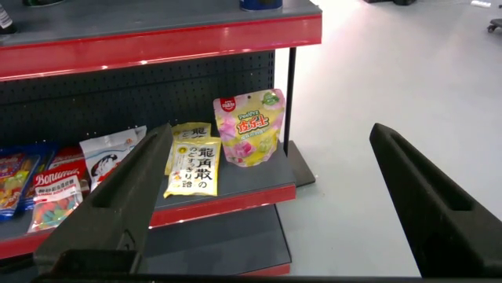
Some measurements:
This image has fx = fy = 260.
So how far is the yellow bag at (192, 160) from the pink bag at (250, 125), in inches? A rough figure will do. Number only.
7

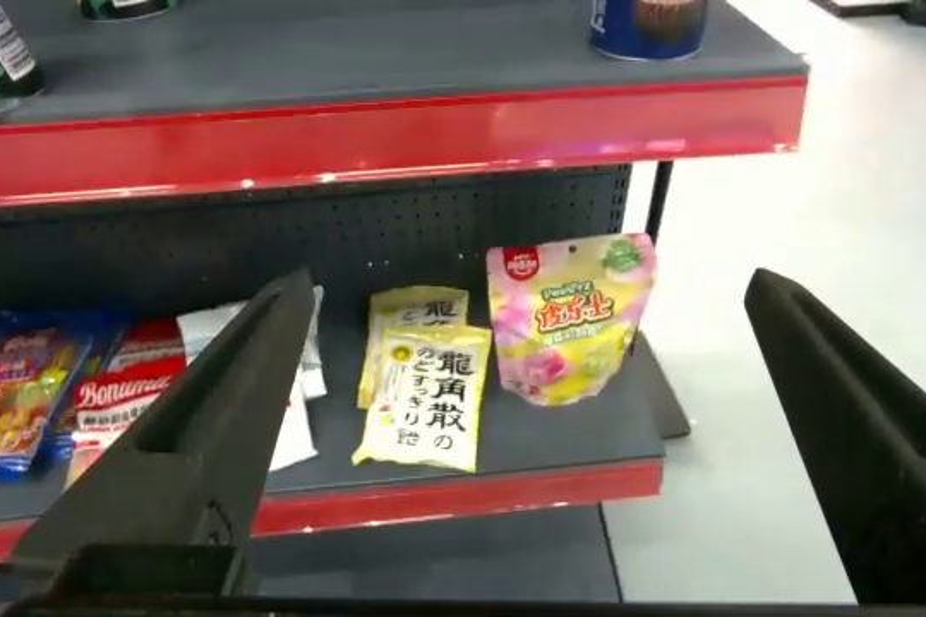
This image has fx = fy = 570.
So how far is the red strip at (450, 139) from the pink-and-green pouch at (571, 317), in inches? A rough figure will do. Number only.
12

